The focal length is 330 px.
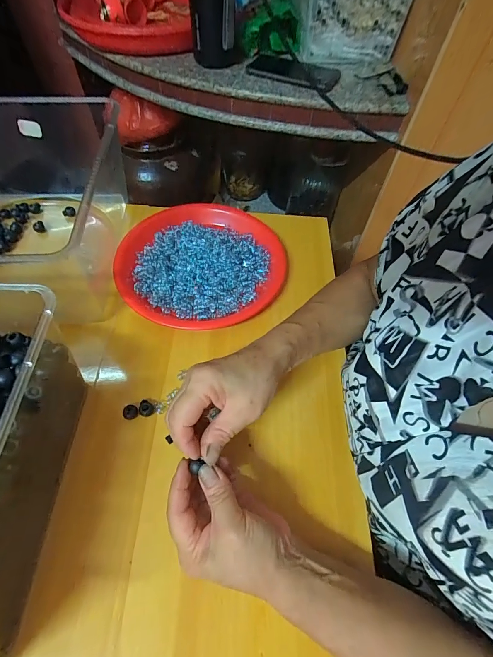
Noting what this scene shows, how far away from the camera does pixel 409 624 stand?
0.240 metres

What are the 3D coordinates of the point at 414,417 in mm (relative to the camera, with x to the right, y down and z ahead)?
(121, 64, 237)

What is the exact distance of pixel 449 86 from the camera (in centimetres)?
52.8

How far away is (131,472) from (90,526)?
55 mm

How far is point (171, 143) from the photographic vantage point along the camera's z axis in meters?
0.987

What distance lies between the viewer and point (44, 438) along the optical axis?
29.4cm

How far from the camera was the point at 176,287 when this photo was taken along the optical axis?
1.424 feet

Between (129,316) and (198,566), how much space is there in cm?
28.2

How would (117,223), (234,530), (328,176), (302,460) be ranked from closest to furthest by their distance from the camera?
(234,530), (302,460), (117,223), (328,176)

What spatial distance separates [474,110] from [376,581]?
0.684 m

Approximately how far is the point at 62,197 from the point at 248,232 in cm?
31.6

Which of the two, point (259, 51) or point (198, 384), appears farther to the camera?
point (259, 51)

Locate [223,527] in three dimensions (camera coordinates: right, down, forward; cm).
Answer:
(-1.8, 14.8, 24.1)

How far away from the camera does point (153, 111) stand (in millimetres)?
861

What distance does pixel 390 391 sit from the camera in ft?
0.815

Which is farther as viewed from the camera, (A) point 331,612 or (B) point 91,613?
(B) point 91,613

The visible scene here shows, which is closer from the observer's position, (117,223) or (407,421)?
(407,421)

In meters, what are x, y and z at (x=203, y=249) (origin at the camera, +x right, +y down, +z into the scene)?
(-0.061, -0.112, 0.462)

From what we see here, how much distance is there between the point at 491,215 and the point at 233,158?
3.772 feet

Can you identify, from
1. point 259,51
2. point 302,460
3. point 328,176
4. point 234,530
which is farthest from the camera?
point 328,176

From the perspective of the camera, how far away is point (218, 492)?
256 mm

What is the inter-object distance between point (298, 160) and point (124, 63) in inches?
28.77

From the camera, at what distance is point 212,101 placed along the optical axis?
63.8 centimetres
